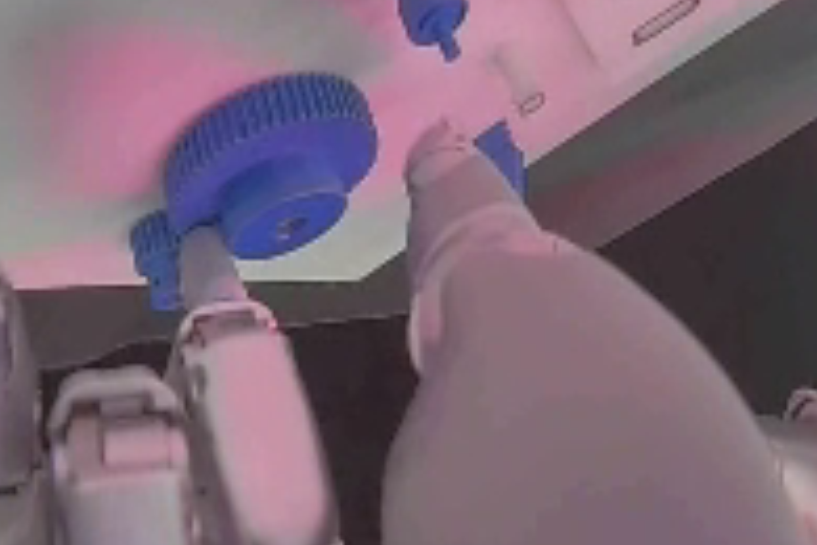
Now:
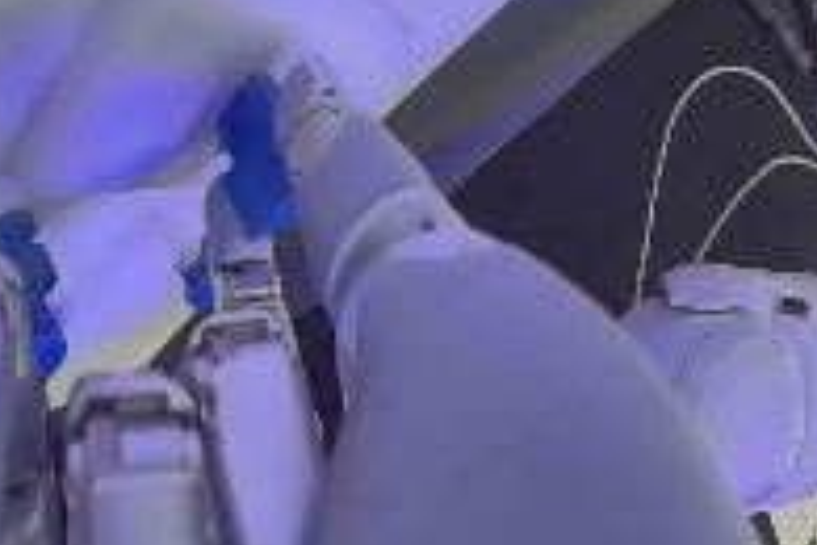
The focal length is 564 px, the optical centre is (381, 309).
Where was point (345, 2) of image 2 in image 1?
out of view
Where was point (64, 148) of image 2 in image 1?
out of view
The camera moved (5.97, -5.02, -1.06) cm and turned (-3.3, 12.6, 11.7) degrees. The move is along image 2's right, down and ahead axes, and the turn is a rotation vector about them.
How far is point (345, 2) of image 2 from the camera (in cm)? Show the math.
In image 1: out of view, so can't triangulate
Depth by eye ~ 13.8 cm
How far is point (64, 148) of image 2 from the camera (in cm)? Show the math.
In image 1: out of view, so can't triangulate
Depth by eye ~ 9.9 cm
